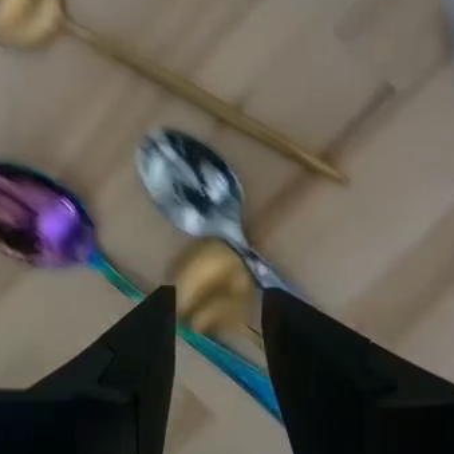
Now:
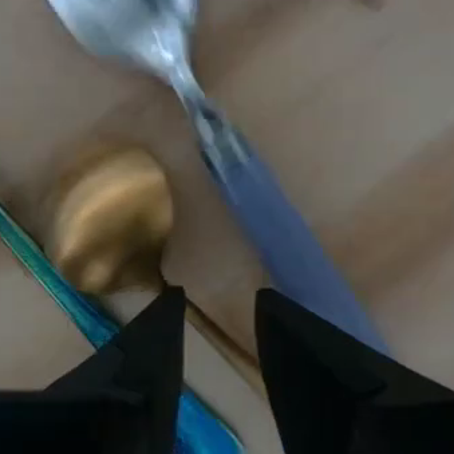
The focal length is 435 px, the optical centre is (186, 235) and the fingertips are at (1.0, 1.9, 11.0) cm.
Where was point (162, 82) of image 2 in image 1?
[228, 242]
